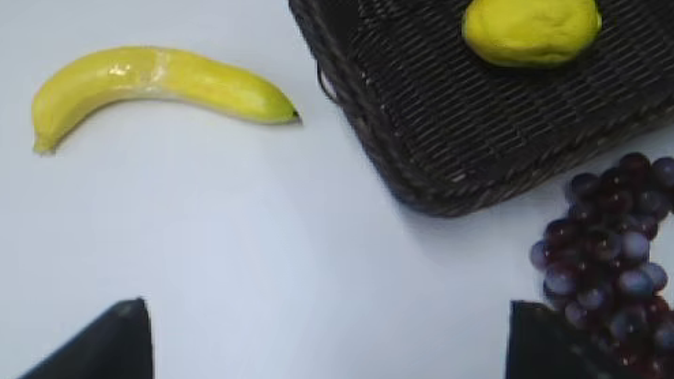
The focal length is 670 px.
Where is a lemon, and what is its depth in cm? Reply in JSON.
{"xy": [533, 21], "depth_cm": 43.2}
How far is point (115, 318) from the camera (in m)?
0.107
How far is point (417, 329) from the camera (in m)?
0.438
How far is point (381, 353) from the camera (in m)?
0.435
